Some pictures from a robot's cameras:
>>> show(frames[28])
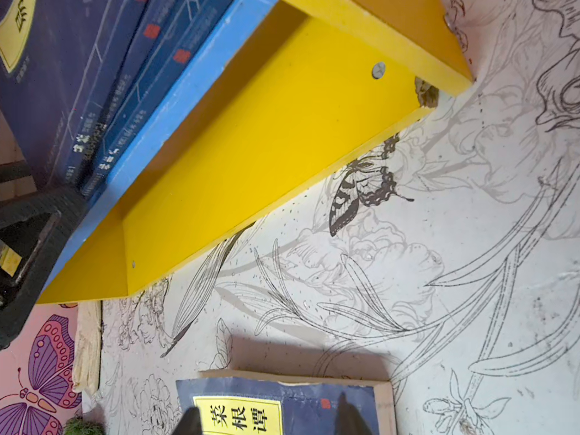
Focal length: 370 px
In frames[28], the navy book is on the left.
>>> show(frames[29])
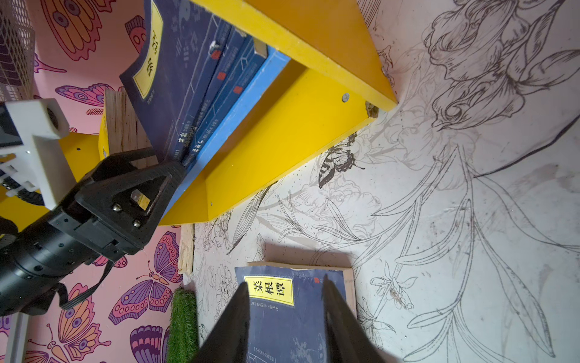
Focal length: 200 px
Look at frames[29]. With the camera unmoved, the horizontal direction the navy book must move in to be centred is right.
